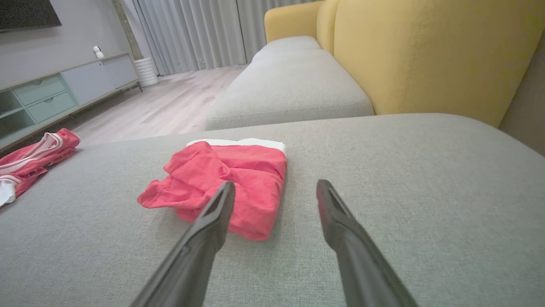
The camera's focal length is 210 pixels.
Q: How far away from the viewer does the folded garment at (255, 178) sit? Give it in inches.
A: 9.4 in.
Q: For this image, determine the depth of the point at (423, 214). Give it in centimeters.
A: 22.6 cm.
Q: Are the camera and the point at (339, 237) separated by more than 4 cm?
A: Yes.
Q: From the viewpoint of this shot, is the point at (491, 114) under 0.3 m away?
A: No.
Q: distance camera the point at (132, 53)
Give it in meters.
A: 3.019 m.
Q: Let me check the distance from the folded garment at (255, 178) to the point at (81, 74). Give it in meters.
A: 2.784 m.
